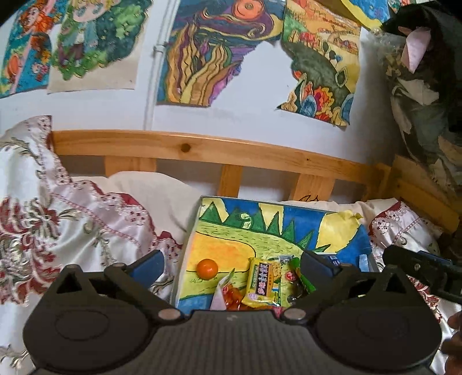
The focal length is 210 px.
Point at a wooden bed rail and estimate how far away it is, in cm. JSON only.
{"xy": [202, 150], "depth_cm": 43.7}
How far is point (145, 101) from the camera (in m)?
0.425
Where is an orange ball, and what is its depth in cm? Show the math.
Location: (207, 268)
Opposite edges: (198, 277), (215, 261)
Size in the image = sqrt((215 - 198)^2 + (277 - 261)^2) = 23 px
True size ≈ 3.7 cm
Depth = focal length * true size / size in the image = 210 * 3.7 / 23 = 33.8 cm
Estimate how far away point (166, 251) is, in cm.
35.3
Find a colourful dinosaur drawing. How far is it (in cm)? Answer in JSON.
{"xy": [231, 231], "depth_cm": 41.8}
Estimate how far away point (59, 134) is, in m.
0.348
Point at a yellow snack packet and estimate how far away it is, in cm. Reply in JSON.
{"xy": [262, 281], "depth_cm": 30.8}
